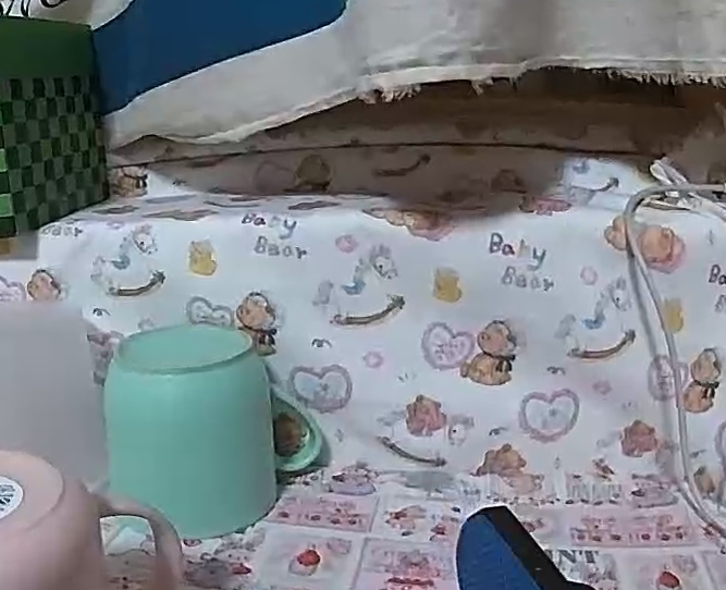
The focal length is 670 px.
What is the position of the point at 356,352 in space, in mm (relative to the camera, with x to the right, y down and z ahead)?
(-3, 31, 368)

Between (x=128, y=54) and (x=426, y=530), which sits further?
(x=128, y=54)

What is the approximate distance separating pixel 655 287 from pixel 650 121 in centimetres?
17.5

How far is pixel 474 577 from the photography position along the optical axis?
108mm

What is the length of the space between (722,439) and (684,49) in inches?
8.60

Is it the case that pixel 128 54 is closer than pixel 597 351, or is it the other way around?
pixel 597 351

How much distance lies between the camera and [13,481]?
0.595ft

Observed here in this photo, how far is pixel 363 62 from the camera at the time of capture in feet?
0.925

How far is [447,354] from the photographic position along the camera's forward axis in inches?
14.46

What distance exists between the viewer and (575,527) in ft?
1.069

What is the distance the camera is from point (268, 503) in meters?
0.339

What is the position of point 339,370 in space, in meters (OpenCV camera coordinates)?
(-0.013, 0.041, 0.370)

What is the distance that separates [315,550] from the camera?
308 mm

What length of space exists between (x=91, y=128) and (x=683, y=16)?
39.3 centimetres

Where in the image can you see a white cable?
(667, 369)

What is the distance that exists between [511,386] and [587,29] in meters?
0.208

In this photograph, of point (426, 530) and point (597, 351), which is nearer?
point (426, 530)

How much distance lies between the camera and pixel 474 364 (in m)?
0.368
